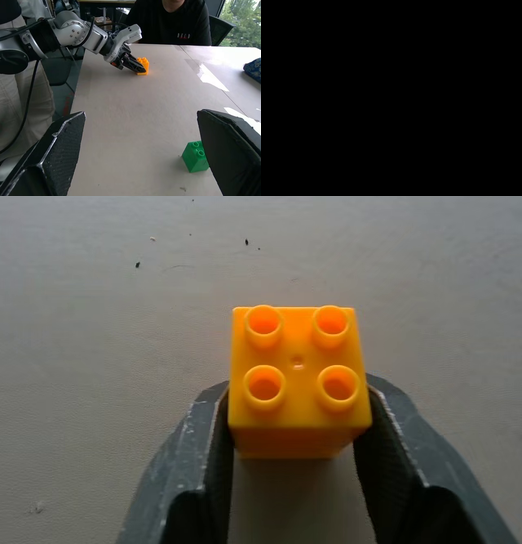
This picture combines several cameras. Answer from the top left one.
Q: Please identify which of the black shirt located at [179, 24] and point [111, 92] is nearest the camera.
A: Point [111, 92].
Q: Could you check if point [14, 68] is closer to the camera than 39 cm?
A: Yes.
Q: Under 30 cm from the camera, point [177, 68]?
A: No.
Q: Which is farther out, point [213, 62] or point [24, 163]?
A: Point [213, 62].
